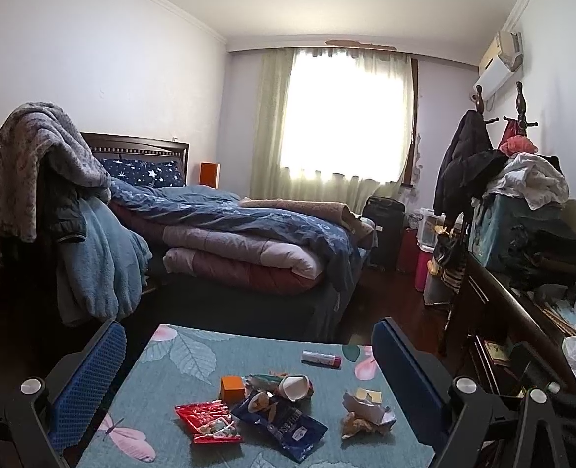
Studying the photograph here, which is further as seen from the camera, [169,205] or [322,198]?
[322,198]

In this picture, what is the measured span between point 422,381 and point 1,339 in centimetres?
176.3

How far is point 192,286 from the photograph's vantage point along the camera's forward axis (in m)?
1.001

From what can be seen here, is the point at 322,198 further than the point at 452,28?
Yes

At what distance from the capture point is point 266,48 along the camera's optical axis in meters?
3.391

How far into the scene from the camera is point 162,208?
1.082 metres

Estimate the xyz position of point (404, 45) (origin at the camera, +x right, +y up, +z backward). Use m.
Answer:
(1.407, 2.125, -2.795)

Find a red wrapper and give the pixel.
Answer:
(209,422)

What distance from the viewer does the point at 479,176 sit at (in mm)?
1209

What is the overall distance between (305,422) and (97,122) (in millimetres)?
2576

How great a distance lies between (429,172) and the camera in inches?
121.61

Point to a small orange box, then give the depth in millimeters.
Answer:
[233,387], 453 millimeters

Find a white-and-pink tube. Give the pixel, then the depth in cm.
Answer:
(321, 358), 60.9 cm

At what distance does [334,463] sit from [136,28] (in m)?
3.198

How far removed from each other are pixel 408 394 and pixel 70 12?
2.752 m

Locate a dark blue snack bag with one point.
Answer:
(282, 425)

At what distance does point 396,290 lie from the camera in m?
2.622

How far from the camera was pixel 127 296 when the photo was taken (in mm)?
802

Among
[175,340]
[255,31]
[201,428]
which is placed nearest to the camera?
[201,428]

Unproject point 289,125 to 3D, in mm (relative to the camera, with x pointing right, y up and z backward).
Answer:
(38, 1295, -3464)

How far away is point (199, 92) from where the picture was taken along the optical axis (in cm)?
320.6
